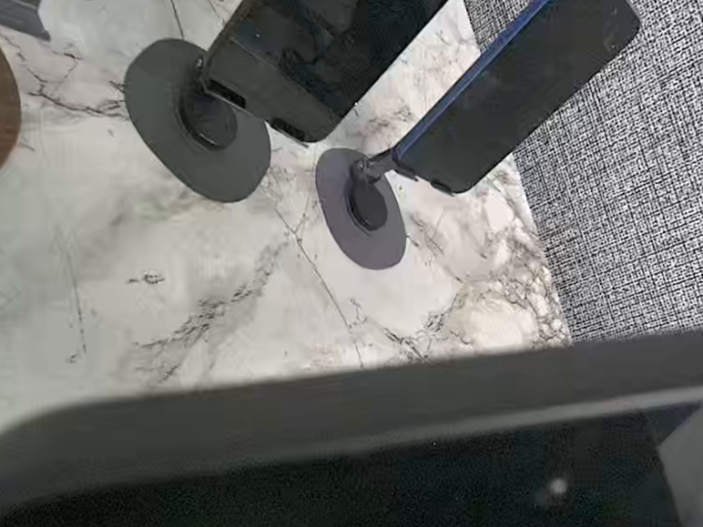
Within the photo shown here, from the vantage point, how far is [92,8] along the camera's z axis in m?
0.334

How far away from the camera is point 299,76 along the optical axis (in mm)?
305

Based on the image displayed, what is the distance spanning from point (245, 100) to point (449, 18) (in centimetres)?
39.5

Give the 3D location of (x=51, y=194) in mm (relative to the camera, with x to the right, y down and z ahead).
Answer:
(-125, -25, 284)

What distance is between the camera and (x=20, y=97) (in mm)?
283

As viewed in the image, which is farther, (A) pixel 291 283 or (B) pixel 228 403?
(A) pixel 291 283

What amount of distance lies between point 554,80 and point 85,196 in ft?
0.842

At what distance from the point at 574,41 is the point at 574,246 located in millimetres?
385

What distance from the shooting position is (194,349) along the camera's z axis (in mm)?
304

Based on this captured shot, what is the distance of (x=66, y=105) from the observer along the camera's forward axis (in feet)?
0.999

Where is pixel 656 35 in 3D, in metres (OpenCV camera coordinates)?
(0.313, -0.213, 0.620)

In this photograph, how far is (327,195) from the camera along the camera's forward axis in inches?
16.26

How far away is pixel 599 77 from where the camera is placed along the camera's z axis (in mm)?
659

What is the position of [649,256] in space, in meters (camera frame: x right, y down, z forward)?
(0.326, -0.006, 0.634)

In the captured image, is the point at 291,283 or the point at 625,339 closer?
the point at 625,339

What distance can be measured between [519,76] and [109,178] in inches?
8.69

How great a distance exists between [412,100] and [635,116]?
26.8 cm

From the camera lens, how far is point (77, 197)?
0.292m

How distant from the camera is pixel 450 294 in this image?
0.482 m

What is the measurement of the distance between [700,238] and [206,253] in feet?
1.680
